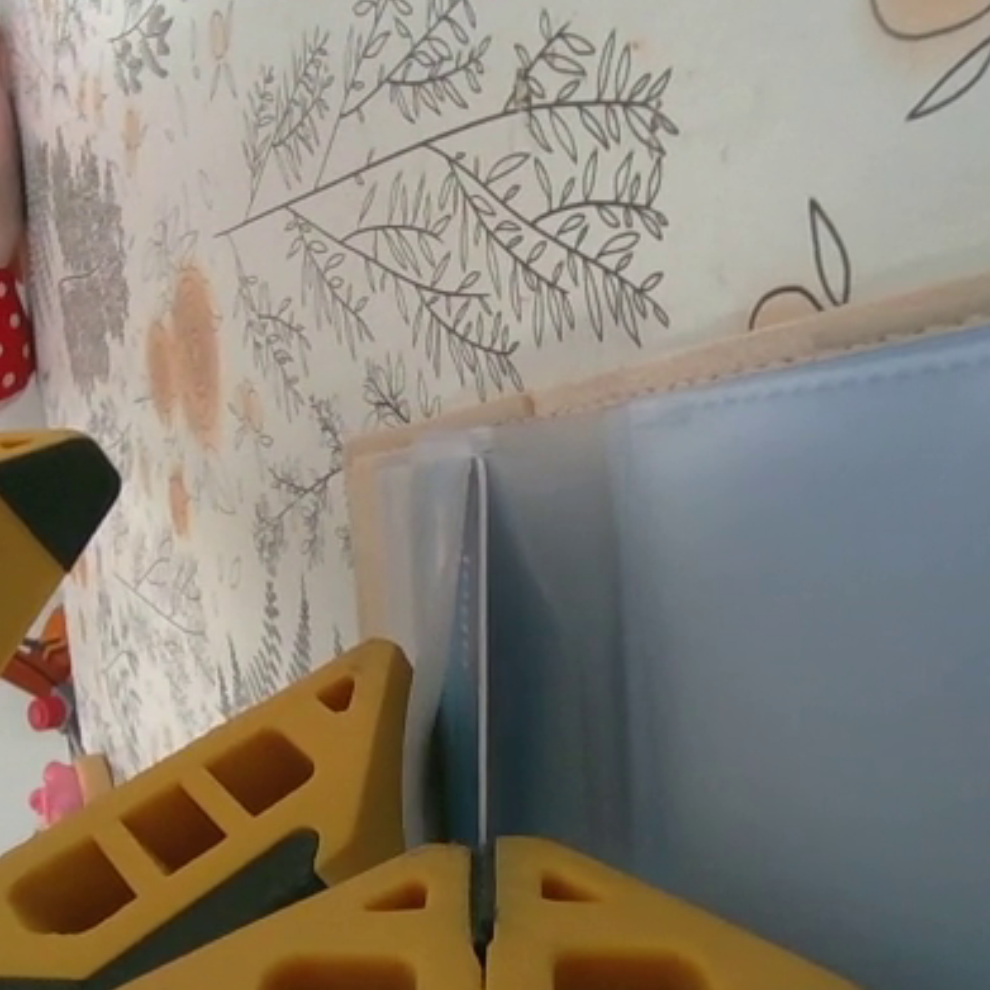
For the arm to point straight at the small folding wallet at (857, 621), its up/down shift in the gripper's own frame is 3 cm up.
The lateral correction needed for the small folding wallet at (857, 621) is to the right.
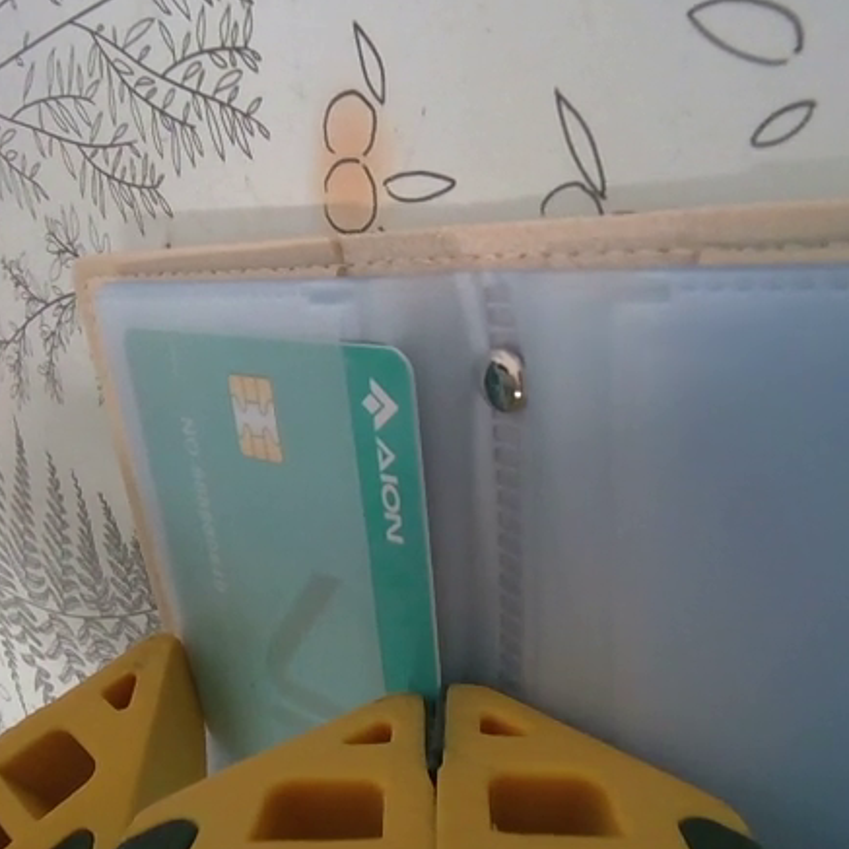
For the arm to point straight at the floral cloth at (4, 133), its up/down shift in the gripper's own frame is 6 cm up.
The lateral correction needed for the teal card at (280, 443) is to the left.
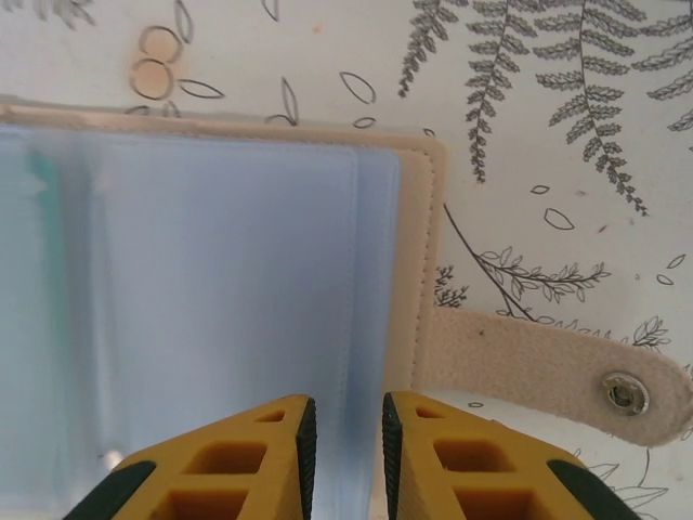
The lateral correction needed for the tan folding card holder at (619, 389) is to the right.
